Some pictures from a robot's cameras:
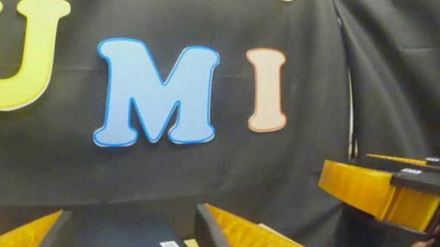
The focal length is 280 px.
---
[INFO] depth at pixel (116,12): 24.7 inches
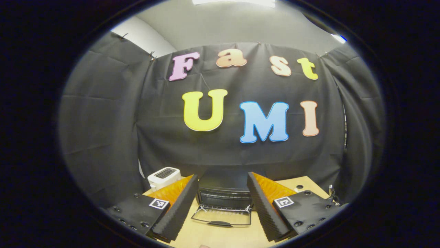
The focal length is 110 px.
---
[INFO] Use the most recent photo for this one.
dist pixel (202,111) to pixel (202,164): 17.9 inches
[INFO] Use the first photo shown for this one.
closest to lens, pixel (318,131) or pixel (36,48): pixel (36,48)
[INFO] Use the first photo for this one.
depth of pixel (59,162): 23.2 inches
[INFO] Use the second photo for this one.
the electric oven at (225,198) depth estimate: 19.0 inches
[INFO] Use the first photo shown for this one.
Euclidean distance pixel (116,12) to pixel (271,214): 39.7 inches
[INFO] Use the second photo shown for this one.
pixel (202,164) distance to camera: 31.5 inches
